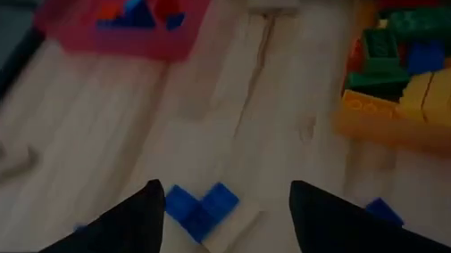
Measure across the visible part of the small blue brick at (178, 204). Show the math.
Real size ≈ 3.1 cm
Endpoints: (170, 216), (188, 193)
Size in pixels = √((188 − 170)² + (216 − 193)²) = 29 px
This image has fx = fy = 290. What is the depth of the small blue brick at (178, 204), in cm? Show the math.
Depth = focal length × real size ÷ size in pixels = 290 × 3.1 ÷ 29 = 31.0 cm
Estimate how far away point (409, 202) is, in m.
0.30
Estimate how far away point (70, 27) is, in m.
0.44
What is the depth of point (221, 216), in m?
0.31
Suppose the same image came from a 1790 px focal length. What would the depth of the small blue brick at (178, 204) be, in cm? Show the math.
Depth = focal length × real size ÷ size in pixels = 1790 × 3.1 ÷ 29 = 191.3 cm
